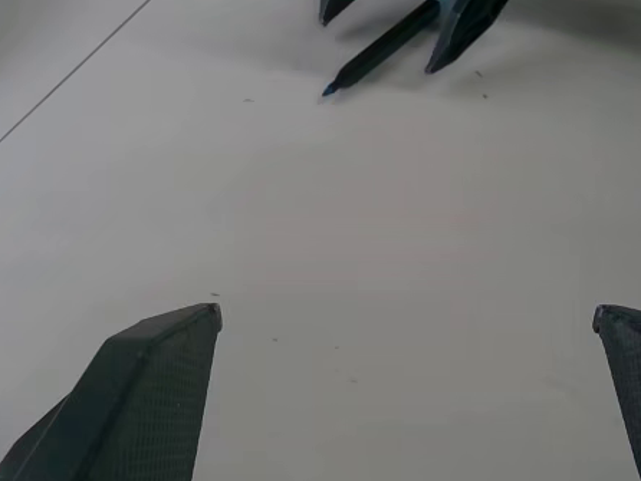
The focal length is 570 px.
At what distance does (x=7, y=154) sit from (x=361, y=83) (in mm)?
175

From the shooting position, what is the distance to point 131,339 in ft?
0.251

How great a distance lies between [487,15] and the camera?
28.8 centimetres

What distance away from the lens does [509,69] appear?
0.964 ft

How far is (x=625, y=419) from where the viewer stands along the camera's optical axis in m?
0.088

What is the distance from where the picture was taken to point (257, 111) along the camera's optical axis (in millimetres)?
288

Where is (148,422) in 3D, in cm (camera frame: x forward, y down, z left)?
(7.0, 2.3, 2.1)

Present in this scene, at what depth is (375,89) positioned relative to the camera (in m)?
0.292

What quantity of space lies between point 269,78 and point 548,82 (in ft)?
0.470

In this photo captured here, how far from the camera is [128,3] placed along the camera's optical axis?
1.197 feet

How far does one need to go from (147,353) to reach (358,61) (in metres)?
0.252

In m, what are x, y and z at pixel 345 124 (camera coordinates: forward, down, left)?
(0.277, -0.056, -0.012)

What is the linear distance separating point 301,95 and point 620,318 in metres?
0.228

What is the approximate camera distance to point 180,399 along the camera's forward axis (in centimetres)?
8.2

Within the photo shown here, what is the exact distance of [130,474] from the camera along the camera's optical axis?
6.5 cm

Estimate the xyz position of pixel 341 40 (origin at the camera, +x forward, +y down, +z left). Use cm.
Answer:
(32.1, -11.0, -1.2)
